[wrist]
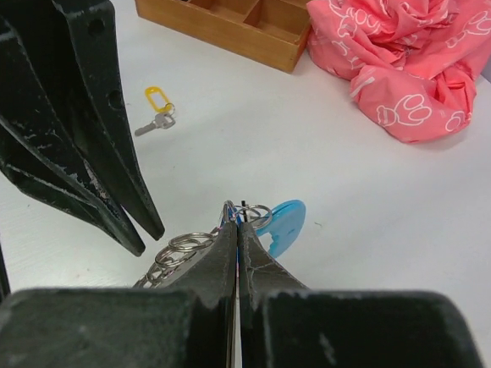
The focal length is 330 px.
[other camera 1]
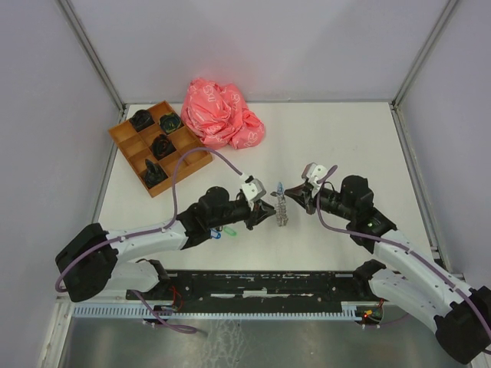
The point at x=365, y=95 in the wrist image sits 43.3 centimeters from the camera.
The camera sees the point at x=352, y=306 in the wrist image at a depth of 3.3 centimeters.
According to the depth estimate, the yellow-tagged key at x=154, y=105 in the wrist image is 42.9 centimeters from the camera.
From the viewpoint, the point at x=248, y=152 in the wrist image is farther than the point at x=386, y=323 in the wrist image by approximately 37.5 centimeters.
